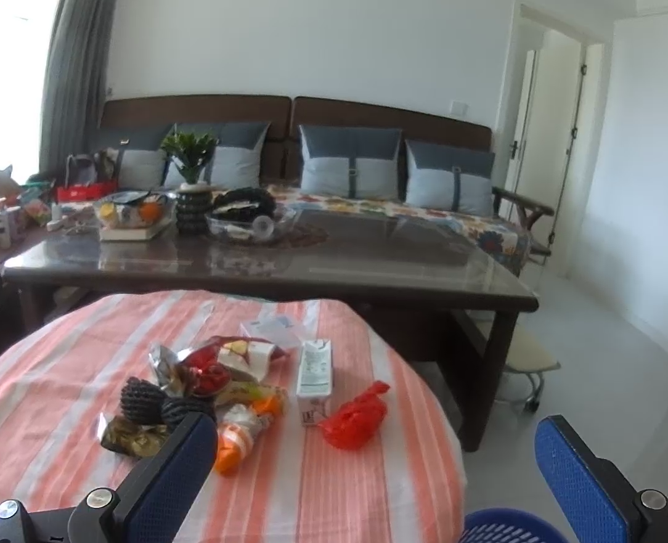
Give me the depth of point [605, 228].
Approx. 2.220 meters.
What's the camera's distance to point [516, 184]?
Approx. 3.192 meters.
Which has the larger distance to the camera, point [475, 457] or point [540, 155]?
Point [540, 155].
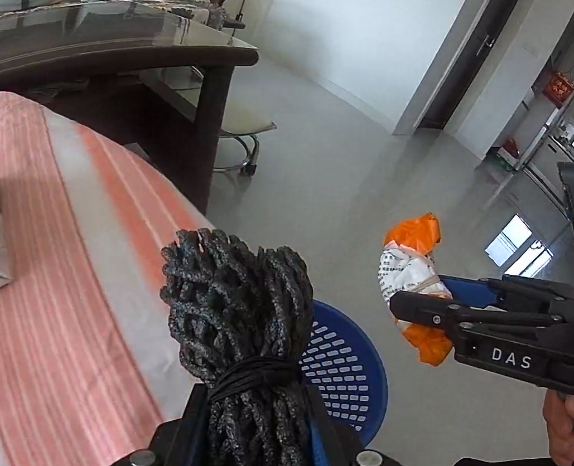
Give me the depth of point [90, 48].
Approx. 0.410 meters.
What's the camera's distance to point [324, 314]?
Approx. 0.513 meters.
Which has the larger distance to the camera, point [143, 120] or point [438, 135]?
Point [438, 135].
